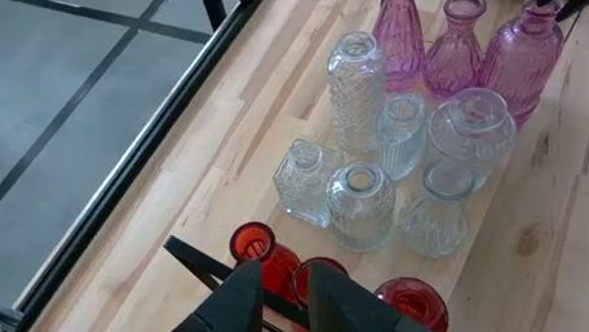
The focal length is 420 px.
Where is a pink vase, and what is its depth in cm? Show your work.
Location: (526, 43)
Edge pixels: (489, 43), (551, 71)
Size in pixels = sqrt((551 - 489)**2 + (71 - 43)**2) = 68 px
True size ~ 6.0 cm
Distance = focal length * true size / size in pixels = 420 * 6.0 / 68 = 37.1 cm
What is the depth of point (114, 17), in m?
2.315
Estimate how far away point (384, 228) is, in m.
0.392
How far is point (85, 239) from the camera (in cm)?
55.4
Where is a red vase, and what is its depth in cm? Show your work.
Location: (406, 292)
Edge pixels: (386, 282), (447, 317)
Size in pixels = sqrt((447 - 386)**2 + (317 - 282)**2) = 70 px
True size ~ 4.2 cm
Distance = focal length * true size / size in pixels = 420 * 4.2 / 70 = 25.2 cm
